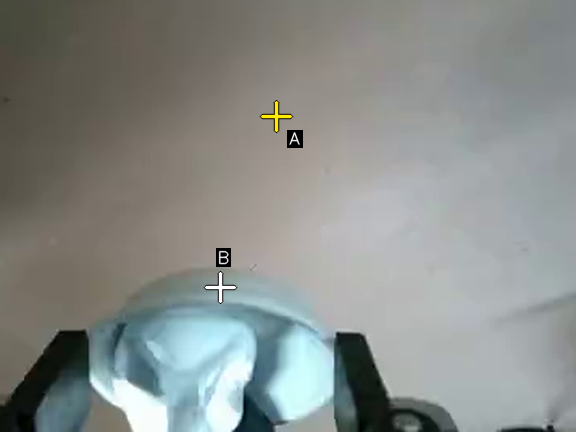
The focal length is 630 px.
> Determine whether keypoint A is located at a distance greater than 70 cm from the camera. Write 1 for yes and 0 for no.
0
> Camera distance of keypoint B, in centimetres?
15.9 cm.
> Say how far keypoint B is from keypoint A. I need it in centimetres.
22.2 cm.
